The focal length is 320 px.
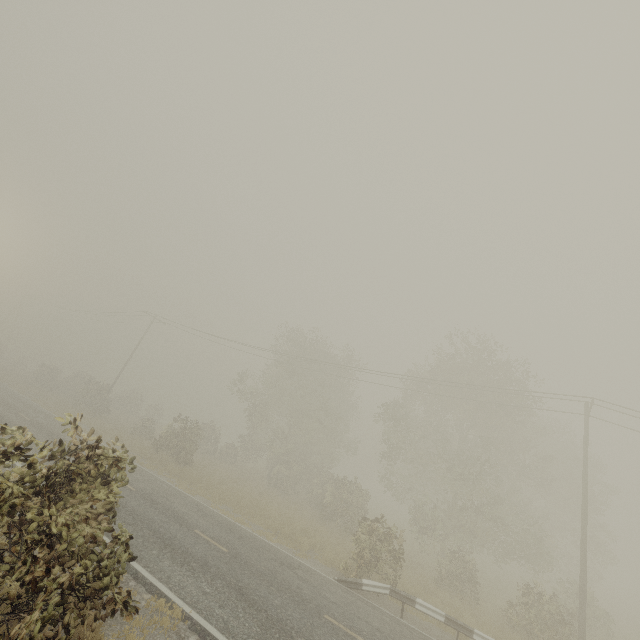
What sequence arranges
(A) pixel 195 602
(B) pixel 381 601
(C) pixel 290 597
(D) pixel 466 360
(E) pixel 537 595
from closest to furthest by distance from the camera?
1. (A) pixel 195 602
2. (C) pixel 290 597
3. (B) pixel 381 601
4. (E) pixel 537 595
5. (D) pixel 466 360

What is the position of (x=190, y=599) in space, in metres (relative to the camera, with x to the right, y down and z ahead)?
(-3.35, 7.24, 8.29)

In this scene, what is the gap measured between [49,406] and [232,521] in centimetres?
2391

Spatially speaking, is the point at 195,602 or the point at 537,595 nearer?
the point at 195,602

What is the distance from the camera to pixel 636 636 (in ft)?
72.5

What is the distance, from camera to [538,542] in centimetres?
2055

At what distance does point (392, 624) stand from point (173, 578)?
24.9 feet

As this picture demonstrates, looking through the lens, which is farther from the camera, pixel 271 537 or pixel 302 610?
pixel 271 537

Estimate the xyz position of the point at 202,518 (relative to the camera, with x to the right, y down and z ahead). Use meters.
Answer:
(-5.24, 8.85, 14.27)

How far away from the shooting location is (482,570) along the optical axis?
81.2 feet

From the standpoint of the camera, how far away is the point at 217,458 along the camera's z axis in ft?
111

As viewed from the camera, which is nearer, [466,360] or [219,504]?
[219,504]

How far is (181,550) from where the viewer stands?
34.7 ft

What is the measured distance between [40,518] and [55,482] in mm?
548

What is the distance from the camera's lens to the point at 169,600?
8039 mm

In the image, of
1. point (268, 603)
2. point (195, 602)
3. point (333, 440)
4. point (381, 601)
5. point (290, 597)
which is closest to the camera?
point (195, 602)

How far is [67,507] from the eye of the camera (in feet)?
18.1

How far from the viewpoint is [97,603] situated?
17.7ft

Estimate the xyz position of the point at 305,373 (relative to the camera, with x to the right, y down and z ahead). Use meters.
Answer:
(-1.46, 5.38, 32.16)
